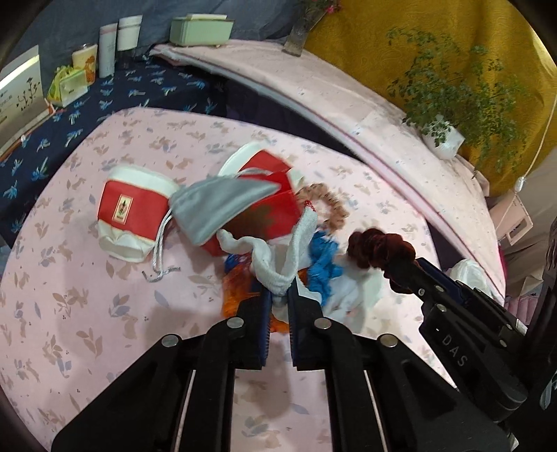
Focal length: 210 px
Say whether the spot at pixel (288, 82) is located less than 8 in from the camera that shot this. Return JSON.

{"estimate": false}

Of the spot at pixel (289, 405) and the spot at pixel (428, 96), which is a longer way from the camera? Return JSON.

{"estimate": "spot at pixel (428, 96)"}

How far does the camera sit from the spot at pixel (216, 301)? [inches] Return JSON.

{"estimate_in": 7.1}

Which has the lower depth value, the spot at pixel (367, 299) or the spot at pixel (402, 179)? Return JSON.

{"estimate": "spot at pixel (367, 299)"}

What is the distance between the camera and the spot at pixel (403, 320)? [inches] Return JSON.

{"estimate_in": 8.9}

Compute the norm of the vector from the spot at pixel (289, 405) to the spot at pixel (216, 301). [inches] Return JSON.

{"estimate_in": 4.8}

